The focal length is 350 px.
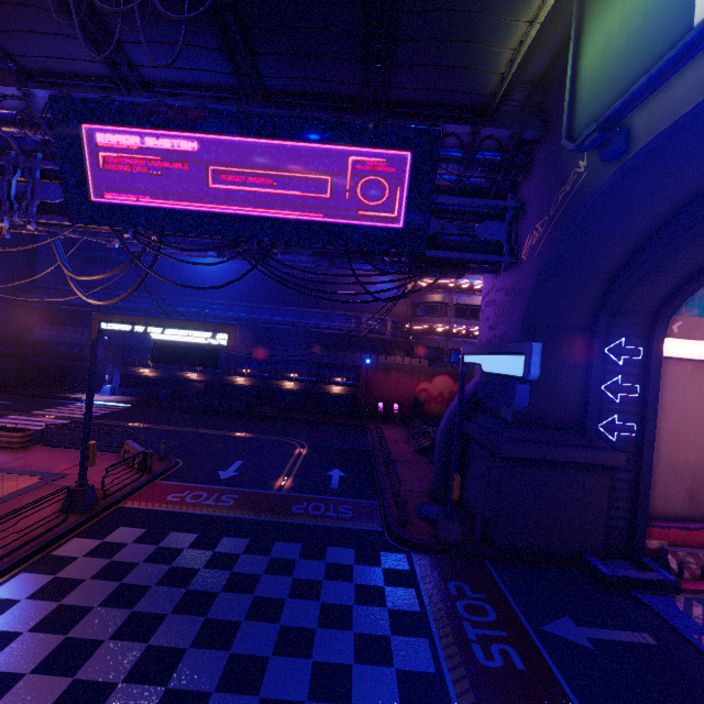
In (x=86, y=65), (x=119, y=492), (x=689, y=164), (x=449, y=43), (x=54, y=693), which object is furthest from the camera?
(x=119, y=492)

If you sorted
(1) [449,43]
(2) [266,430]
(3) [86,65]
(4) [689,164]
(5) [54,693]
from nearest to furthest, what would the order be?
(5) [54,693], (4) [689,164], (1) [449,43], (3) [86,65], (2) [266,430]

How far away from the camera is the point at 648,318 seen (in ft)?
42.5

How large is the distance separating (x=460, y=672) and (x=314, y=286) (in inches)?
2152

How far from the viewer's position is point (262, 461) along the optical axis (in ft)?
67.8

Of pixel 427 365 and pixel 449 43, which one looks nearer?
pixel 449 43

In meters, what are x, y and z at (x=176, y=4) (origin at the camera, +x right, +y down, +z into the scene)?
(-4.81, -9.51, 9.64)

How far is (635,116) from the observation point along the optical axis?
8344mm

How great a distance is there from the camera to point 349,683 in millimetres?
7289

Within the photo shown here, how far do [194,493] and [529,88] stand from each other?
2191 cm

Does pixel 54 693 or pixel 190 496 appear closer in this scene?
pixel 54 693

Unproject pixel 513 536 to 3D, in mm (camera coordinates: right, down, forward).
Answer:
(5823, 6657, 12719)

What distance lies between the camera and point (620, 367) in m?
13.1

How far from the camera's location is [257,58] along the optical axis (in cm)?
1120

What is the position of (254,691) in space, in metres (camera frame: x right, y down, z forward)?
(-1.92, 6.70, 6.95)

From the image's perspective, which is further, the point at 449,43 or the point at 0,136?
the point at 0,136

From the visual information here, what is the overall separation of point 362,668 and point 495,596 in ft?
16.1

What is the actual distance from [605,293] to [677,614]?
10.0 meters

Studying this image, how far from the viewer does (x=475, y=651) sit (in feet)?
27.5

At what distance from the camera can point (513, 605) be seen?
33.2ft

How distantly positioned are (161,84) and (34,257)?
3665 cm

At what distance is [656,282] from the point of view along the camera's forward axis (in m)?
11.9

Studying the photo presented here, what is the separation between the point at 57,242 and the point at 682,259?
2323cm
